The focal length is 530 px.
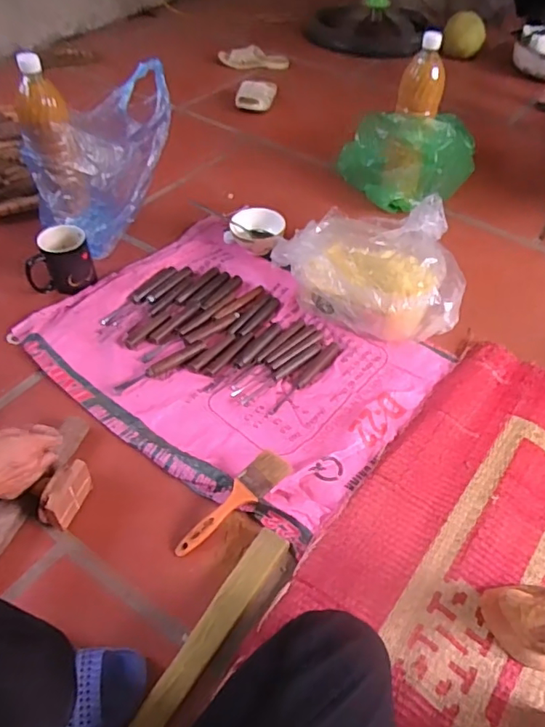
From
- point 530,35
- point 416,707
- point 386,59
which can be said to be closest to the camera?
point 416,707

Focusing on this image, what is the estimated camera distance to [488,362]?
0.865m

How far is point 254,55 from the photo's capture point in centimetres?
162.1

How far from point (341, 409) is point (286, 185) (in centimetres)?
62.9

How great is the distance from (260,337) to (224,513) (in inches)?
13.19

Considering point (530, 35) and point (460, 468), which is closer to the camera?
point (460, 468)

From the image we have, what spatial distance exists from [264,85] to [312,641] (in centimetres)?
140.6

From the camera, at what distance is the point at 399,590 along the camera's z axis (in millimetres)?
631

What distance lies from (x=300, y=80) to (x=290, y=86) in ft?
0.183

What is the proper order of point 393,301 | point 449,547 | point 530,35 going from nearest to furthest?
point 449,547, point 393,301, point 530,35

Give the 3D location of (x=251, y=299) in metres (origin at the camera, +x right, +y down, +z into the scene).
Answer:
(-0.038, -0.114, 0.968)

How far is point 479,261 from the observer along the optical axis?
3.444 ft

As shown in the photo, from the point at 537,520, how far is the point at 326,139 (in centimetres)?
128.0

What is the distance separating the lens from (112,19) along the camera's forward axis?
180.7 cm

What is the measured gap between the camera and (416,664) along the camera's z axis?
1.858ft

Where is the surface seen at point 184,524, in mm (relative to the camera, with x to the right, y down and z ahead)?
(-116, 214, 687)

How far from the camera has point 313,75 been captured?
1.646 meters

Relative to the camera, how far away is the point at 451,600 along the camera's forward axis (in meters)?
0.611

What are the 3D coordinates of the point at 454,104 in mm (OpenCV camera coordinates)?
(508, -717, 1507)

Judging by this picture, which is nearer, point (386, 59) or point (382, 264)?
point (382, 264)

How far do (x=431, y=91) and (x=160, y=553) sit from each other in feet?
3.088

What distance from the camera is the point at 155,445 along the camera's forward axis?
759 millimetres
